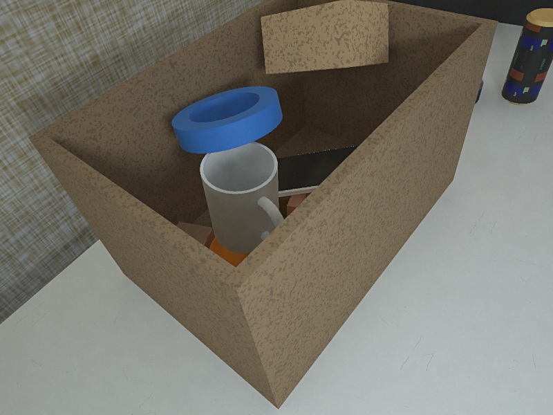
Camera distance of the surface at (397, 334)? [cm] Just the number.
43.1

How far is the can seen at (530, 59) away from the mug seen at (242, 208)? [cm] Just the number.
51.7

In this picture, how far from the camera is the surface at (100, 316)? [cm] Just the number.
48.6

The box seen at (326, 37) from the surface at (33, 411), distance? [cm] Just the number.
49.0

Checking: how far is the box seen at (326, 37) from my camera right now? [cm] Just the number.
42.7

